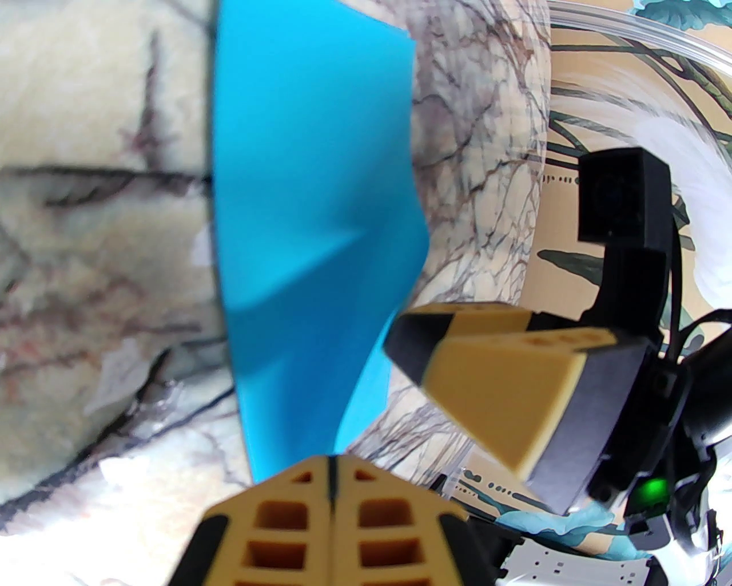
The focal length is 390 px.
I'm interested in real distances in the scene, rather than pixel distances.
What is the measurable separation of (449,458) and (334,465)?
1.489 ft

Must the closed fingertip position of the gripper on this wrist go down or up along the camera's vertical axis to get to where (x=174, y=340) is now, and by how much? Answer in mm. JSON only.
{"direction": "up", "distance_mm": 31}

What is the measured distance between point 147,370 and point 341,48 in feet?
0.36

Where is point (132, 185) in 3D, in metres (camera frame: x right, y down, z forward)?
(-0.042, -0.020, 0.071)

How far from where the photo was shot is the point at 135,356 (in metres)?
0.08

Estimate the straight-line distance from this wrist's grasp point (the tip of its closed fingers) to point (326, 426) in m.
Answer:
0.07

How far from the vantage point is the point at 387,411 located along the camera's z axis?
21.8cm

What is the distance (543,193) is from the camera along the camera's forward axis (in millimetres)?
535

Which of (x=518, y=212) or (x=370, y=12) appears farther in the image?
(x=518, y=212)

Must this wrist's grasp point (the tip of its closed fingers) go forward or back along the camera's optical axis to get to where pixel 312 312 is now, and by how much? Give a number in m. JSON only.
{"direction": "forward", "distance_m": 0.038}

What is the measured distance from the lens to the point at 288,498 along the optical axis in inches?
2.67

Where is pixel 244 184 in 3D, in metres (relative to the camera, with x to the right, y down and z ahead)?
(-0.022, -0.025, 0.094)

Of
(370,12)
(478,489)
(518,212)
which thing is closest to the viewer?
(370,12)

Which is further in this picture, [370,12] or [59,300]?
[370,12]

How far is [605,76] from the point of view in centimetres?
42.0

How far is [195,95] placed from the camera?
7.5 cm

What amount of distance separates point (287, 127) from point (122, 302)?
0.207ft

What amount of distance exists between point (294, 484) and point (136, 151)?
0.08 meters

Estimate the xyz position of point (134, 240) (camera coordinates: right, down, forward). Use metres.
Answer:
(-0.043, -0.009, 0.075)

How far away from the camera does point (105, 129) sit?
62mm

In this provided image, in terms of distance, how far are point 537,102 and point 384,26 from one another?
14.00 inches

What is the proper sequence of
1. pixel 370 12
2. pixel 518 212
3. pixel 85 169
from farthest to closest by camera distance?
1. pixel 518 212
2. pixel 370 12
3. pixel 85 169

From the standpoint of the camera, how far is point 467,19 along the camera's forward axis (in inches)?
6.76

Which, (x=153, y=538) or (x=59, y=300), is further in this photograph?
(x=153, y=538)

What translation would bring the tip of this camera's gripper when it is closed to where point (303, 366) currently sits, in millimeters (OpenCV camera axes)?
(-5, -16, 42)

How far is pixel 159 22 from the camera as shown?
61mm

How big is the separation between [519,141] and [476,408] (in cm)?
31.8
